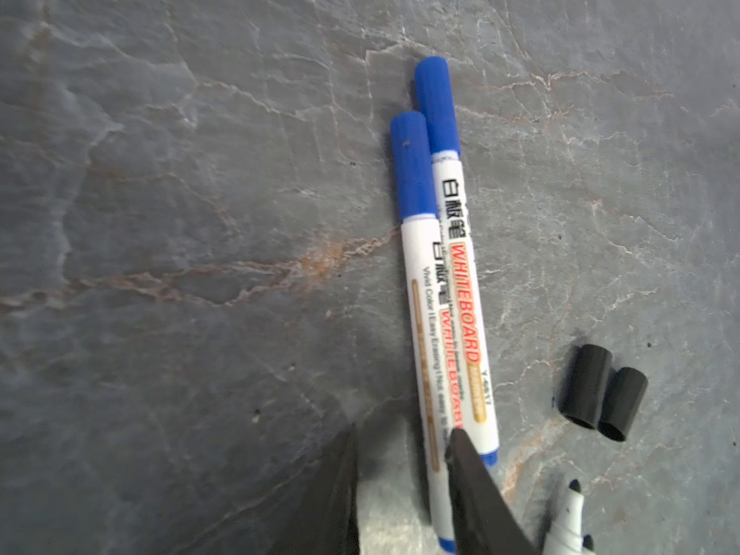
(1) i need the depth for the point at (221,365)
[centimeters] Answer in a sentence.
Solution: It's roughly 9.0 centimeters from the lens.
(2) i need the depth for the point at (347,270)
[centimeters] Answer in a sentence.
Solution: That's 10.6 centimeters.
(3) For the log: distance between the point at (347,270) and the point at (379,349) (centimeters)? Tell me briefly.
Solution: Looks like 2.8 centimeters.
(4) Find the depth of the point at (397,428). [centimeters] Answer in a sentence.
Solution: It's roughly 10.8 centimeters from the lens.
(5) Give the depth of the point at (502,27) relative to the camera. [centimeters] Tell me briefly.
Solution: 14.7 centimeters from the camera.
